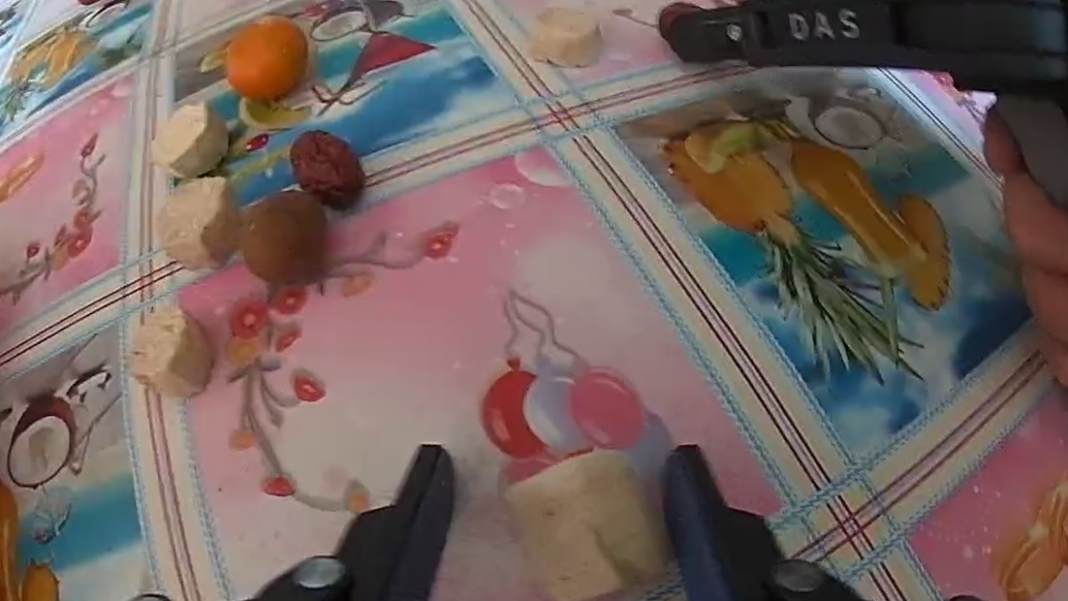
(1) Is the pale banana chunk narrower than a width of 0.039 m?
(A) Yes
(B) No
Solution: (A)
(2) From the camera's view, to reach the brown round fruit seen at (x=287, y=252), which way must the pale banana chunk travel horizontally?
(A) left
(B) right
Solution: (A)
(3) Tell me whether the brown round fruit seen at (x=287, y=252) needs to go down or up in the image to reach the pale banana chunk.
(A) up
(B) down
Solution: (B)
